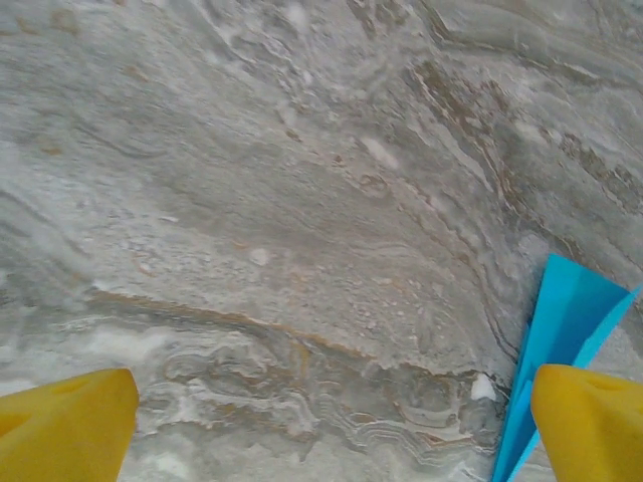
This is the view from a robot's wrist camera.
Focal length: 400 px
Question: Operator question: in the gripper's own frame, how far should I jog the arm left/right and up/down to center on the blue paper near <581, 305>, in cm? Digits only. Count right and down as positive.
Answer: (19.6, 10.6)

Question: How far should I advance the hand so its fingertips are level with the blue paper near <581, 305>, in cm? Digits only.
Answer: 18.8

